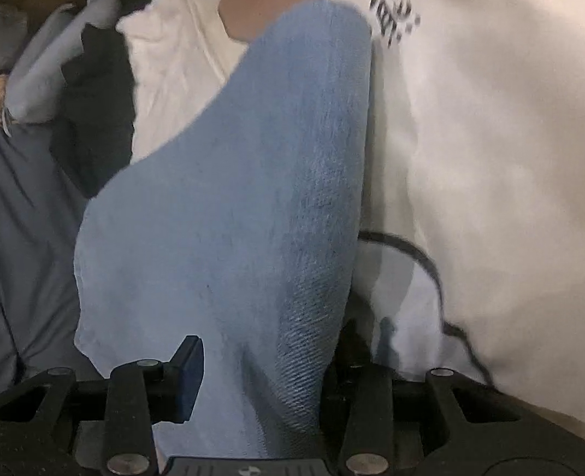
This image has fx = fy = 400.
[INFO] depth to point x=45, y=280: 61 centimeters
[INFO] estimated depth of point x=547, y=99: 8 centimeters
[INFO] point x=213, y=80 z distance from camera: 28 centimeters
